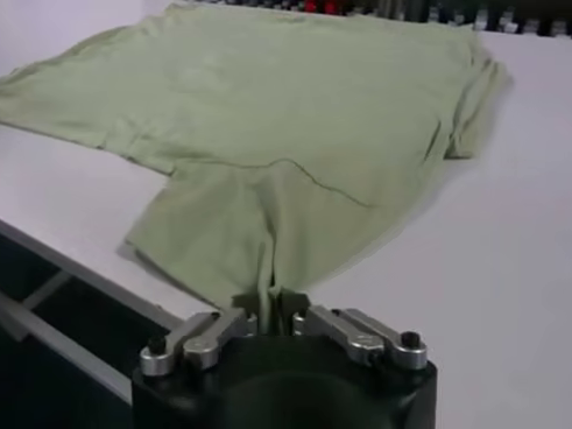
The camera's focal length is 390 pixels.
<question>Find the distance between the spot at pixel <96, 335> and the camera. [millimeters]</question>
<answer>The camera is 1016mm from the spot at pixel <96, 335>.</answer>
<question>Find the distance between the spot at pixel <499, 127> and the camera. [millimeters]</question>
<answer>The camera is 391mm from the spot at pixel <499, 127>.</answer>
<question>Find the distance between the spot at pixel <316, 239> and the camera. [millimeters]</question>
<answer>The camera is 281mm from the spot at pixel <316, 239>.</answer>
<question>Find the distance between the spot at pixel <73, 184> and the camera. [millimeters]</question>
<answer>The camera is 344mm from the spot at pixel <73, 184>.</answer>
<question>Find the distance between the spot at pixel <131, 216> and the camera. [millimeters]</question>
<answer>The camera is 312mm from the spot at pixel <131, 216>.</answer>
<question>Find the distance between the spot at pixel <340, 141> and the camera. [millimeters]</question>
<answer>The camera is 371mm from the spot at pixel <340, 141>.</answer>
